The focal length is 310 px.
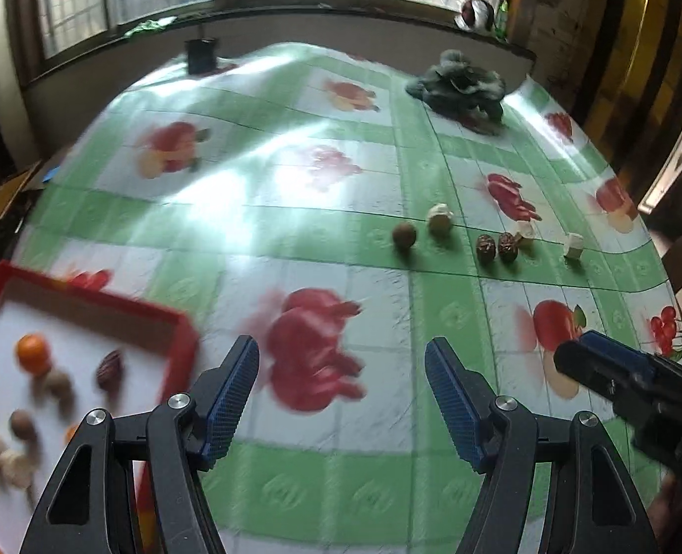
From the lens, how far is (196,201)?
0.271 m

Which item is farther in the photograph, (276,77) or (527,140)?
(527,140)

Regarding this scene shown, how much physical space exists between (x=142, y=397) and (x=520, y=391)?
0.840 ft

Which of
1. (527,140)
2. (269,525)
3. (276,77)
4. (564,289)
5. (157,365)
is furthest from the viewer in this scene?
(527,140)

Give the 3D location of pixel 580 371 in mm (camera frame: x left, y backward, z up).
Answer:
(-120, -114, -49)

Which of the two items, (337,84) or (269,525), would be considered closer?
(269,525)

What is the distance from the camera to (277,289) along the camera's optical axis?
0.719ft

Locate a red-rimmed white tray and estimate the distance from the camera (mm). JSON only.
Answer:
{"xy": [181, 327], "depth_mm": 161}

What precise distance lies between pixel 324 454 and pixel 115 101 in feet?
1.670

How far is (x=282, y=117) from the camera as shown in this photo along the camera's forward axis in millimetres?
363

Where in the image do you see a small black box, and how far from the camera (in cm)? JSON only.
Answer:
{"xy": [202, 55], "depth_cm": 35.7}

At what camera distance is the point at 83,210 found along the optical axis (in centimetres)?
24.0

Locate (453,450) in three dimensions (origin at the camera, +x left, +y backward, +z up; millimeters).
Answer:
(-69, -157, -107)

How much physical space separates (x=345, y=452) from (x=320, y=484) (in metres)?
0.025

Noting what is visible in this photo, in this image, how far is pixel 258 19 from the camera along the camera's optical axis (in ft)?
2.863

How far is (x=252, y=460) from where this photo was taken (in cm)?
14.8

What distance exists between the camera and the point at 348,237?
0.833 ft

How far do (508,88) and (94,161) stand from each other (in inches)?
61.39

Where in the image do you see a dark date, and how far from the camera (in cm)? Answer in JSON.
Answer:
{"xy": [109, 370], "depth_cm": 14.7}

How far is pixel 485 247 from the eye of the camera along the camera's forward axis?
9.54 inches
